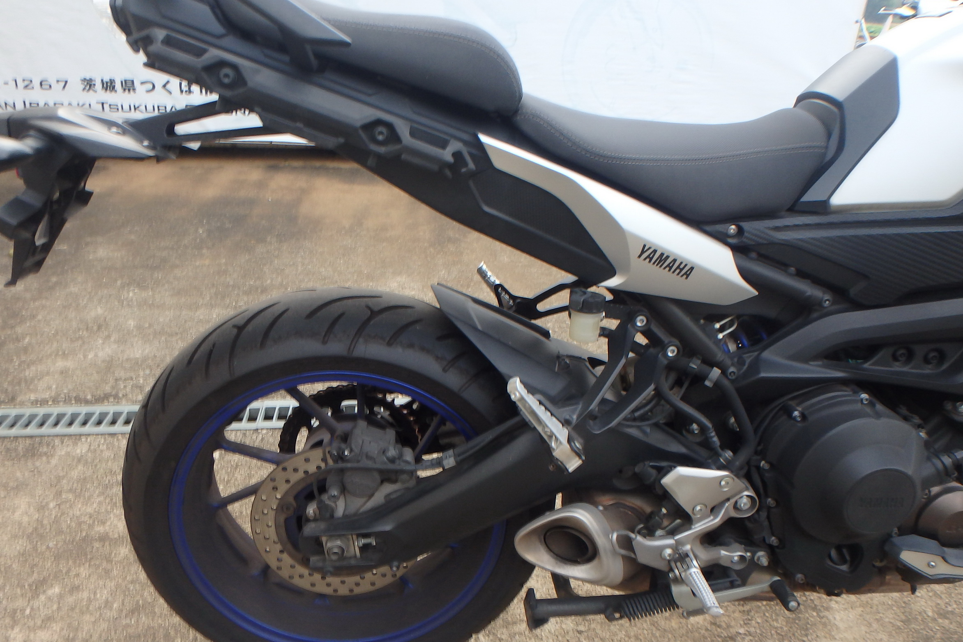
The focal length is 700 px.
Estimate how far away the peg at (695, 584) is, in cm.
86.7
